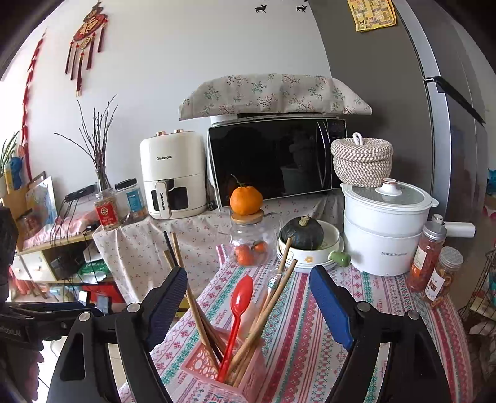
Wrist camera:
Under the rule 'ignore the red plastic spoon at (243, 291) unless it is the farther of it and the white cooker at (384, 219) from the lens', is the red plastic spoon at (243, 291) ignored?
Yes

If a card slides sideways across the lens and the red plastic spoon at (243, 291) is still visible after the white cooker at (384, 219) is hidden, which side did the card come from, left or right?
Right

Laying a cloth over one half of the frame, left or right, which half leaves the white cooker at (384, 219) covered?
Right

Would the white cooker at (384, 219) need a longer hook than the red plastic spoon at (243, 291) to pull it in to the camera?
Yes

